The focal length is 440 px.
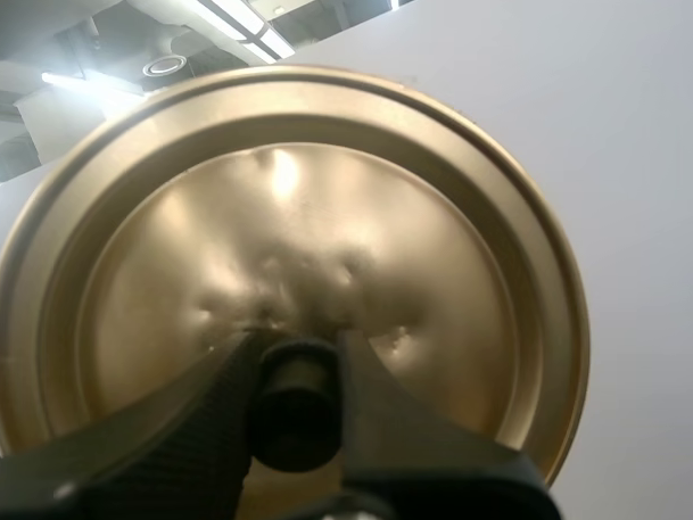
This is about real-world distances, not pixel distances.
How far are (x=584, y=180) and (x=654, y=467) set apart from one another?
23.4cm

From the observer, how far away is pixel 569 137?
0.979 ft

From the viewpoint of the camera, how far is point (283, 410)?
0.110 metres

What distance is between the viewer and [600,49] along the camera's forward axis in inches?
10.98

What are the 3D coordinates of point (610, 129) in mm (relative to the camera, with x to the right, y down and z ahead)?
(179, -89, 294)

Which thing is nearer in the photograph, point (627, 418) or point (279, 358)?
point (279, 358)

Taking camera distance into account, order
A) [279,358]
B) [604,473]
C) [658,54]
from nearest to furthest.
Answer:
[279,358], [658,54], [604,473]

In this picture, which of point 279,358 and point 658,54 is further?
point 658,54

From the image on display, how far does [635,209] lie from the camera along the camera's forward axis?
0.305 meters

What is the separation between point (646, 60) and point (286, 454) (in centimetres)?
32.4

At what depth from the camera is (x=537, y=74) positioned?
0.934ft

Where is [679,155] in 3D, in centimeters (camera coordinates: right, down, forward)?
(22.5, -7.1, 29.2)

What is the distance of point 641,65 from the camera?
0.923 ft

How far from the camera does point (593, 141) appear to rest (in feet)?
0.974

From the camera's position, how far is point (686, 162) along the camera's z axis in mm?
293

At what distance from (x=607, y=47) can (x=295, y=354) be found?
288 millimetres

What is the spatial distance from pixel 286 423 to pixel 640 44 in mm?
319

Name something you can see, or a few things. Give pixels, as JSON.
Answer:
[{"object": "lid", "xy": [321, 209]}]
